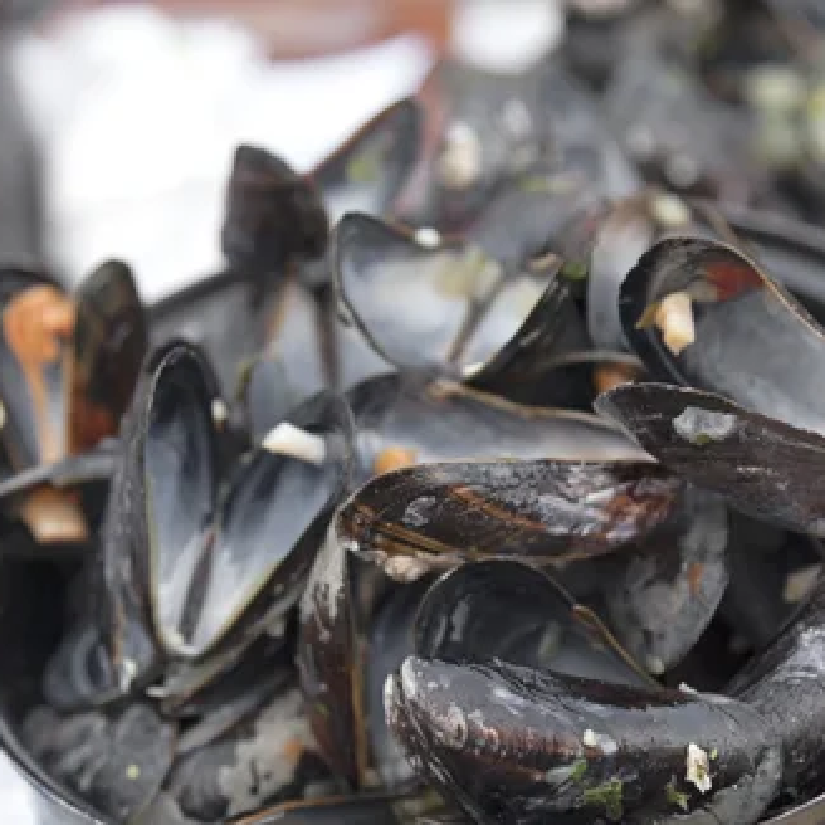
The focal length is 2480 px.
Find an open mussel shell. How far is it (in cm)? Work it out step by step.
Pixel: (582, 753)
Opposite edges: (391, 718), (778, 788)
Span in pixels = √((778 - 391)² + (788 - 718)²) = 393 px
Actual span ≈ 5.9 cm
Depth = focal length · actual span / span in pixels = 2480 · 5.9 / 393 = 37.2 cm
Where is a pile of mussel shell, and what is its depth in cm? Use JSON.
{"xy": [464, 519], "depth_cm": 39.8}
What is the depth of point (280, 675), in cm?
42.8
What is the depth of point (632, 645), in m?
0.409
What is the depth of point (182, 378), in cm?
42.3
